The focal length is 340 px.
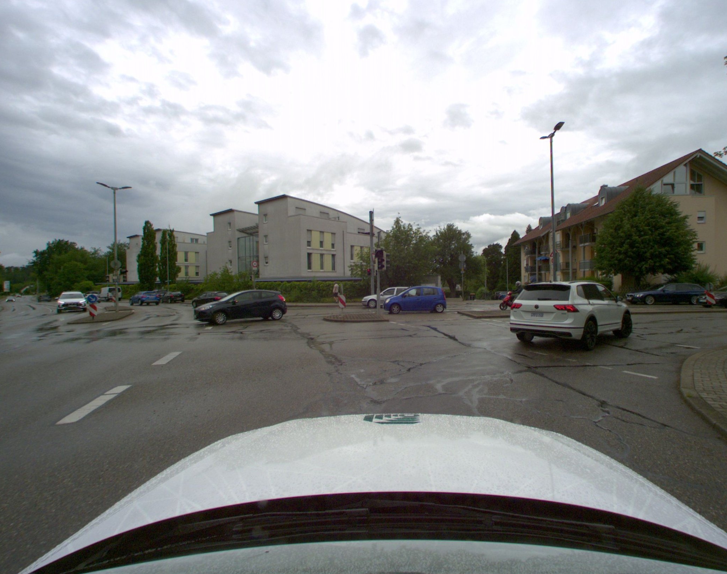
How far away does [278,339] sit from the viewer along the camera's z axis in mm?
10775

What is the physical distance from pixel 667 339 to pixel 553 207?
902 centimetres

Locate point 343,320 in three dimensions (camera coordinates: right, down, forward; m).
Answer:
(-0.81, 1.41, 14.58)

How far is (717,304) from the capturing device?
1600 centimetres

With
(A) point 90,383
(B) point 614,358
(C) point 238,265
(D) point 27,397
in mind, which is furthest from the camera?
(C) point 238,265

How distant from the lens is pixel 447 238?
5039 centimetres

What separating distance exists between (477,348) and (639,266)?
25068mm

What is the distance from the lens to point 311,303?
31.1 m

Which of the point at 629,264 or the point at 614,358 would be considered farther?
the point at 629,264

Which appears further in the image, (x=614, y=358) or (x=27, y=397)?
(x=614, y=358)

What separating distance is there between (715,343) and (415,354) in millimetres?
8101

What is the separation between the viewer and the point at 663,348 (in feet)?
25.7

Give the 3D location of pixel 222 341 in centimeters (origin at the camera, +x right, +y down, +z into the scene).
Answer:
(-413, 159, 1040)

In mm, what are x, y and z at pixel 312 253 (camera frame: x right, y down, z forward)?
(-6188, -4071, 42601)

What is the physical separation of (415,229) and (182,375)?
84.0 ft

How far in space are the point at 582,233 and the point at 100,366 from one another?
138 ft

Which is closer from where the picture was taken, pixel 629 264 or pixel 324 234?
pixel 629 264

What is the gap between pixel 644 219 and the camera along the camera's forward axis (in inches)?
992

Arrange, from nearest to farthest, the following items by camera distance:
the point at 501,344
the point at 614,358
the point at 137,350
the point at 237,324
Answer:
the point at 614,358 → the point at 501,344 → the point at 137,350 → the point at 237,324

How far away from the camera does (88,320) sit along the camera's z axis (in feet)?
70.8

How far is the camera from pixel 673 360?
6514 mm

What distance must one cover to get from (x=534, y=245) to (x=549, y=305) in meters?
53.5

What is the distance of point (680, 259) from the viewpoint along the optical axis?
24200 mm
